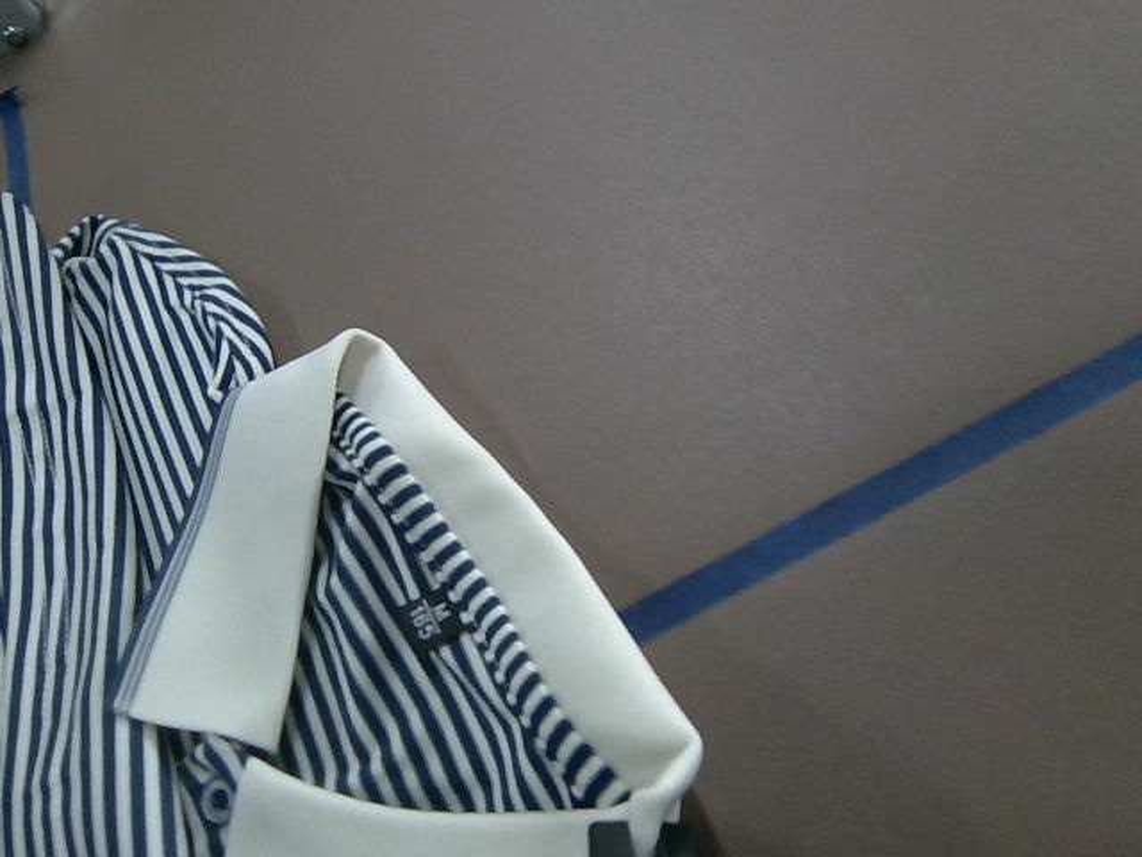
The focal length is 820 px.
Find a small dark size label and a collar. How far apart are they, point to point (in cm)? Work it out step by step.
Small dark size label: pixel (430, 620), depth ≈ 20.3 cm
Collar: pixel (207, 661), depth ≈ 20.6 cm
Offset in the image plane ≈ 5.8 cm
Depth offset = 20.6 - 20.3 = 0.3 cm
Distance = sqrt(offset in the image plane^2 + depth offset^2) = sqrt(5.8^2 + 0.3^2) = 5.8 cm
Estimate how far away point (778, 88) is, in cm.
26.2
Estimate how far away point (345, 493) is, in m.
0.22
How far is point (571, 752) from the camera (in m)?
0.18
